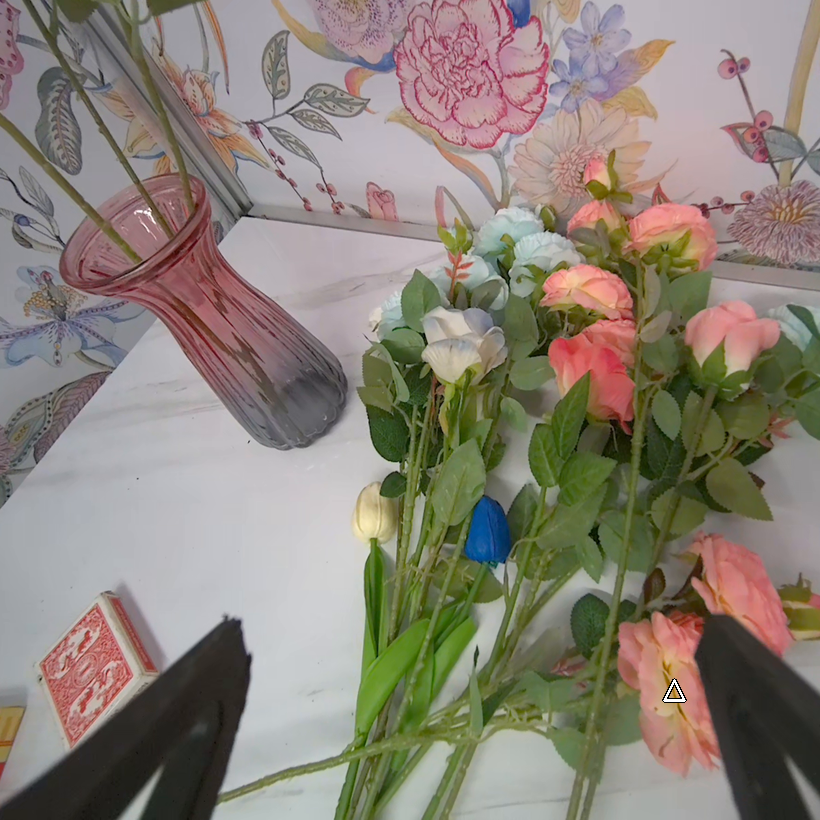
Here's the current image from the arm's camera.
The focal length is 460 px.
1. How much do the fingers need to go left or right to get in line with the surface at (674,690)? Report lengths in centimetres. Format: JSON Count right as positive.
{"right_cm": 10.5}
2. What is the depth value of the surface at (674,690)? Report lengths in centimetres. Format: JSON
{"value_cm": 23.7}
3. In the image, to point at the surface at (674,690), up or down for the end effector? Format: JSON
{"value": "down"}
